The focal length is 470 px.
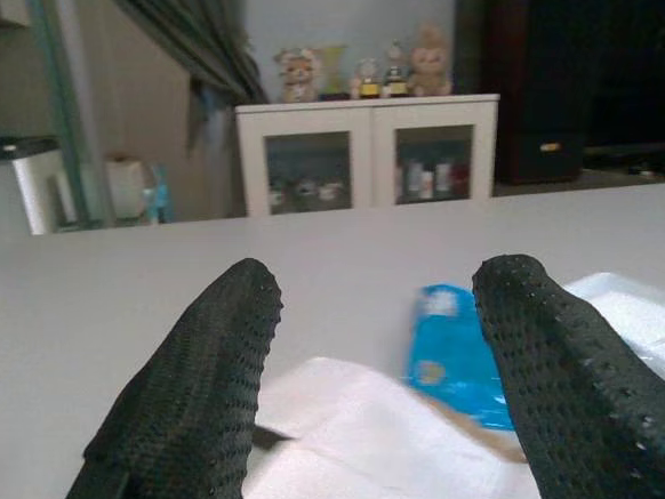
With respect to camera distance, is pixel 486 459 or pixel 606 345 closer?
pixel 606 345

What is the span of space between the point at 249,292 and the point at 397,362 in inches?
11.30

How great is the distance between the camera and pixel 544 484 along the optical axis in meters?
0.074

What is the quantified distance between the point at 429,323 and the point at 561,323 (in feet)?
0.981

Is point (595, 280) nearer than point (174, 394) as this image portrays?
No

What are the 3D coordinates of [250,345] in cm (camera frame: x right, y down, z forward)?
(-1.4, 1.7, 8.2)

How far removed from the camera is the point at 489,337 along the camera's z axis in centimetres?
9.9

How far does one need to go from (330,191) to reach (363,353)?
96.3 cm

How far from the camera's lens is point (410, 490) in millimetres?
237

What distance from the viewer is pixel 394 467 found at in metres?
0.251

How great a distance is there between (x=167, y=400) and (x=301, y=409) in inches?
9.75

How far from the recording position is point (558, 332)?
6.9 cm

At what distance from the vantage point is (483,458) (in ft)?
0.844

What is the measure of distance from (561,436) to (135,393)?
0.060m

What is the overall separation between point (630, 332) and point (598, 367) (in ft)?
0.975

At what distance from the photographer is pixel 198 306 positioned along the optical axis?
8.0cm

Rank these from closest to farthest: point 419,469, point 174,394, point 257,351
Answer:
point 174,394, point 257,351, point 419,469

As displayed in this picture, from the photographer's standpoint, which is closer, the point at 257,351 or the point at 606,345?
the point at 606,345

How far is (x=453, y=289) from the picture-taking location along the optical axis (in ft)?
1.379

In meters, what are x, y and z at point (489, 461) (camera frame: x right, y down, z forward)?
(0.087, 0.117, 0.254)

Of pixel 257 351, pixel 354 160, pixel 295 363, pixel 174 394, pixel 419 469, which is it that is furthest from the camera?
pixel 354 160

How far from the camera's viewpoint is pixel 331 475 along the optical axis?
0.796 feet

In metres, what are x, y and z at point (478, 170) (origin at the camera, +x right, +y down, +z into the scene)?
(0.416, -0.225, 1.321)
